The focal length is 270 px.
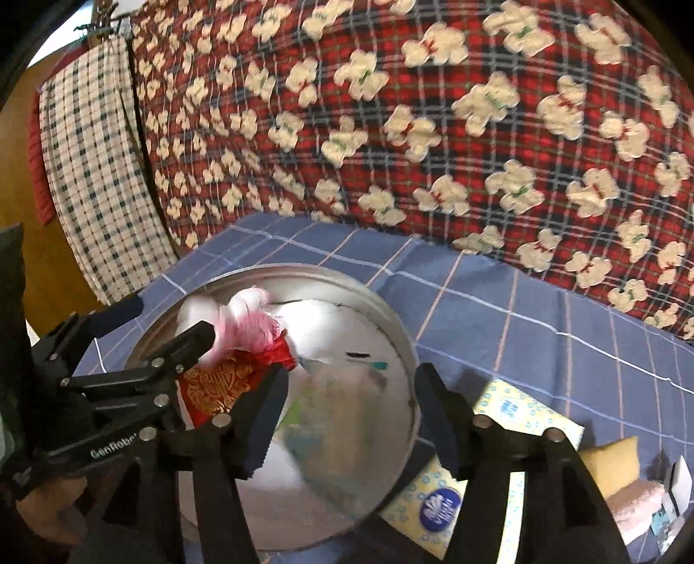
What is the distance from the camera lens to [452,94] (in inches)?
8.65

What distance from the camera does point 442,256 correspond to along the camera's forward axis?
37.0 cm

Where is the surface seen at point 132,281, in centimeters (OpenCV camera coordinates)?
(-82.9, -6.5, 76.4)

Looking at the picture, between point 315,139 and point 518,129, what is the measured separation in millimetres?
287

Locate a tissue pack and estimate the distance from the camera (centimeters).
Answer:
(499,411), 14.8 centimeters

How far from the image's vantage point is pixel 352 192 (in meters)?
0.398

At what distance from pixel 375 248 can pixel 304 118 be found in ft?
0.768

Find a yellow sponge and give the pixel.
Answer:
[612, 464]

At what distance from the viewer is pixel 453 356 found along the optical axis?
250 millimetres

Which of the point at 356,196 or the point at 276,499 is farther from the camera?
the point at 356,196

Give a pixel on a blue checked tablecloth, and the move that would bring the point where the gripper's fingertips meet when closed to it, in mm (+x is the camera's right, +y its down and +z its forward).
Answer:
(541,320), offset (236, -9, 137)

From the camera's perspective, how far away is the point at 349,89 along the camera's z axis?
270 millimetres

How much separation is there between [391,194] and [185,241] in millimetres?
750

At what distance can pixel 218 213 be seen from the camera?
65.9 centimetres

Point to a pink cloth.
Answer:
(637, 507)

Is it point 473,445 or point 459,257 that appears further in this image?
point 459,257

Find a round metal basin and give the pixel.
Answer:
(404, 342)

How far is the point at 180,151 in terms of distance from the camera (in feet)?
1.841

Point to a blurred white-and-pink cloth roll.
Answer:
[239, 320]

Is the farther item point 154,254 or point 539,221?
point 154,254

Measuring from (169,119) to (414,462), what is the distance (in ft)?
3.017

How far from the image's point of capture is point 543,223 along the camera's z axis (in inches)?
10.70

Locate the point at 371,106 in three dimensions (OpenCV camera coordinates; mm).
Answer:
(28, -247, 277)
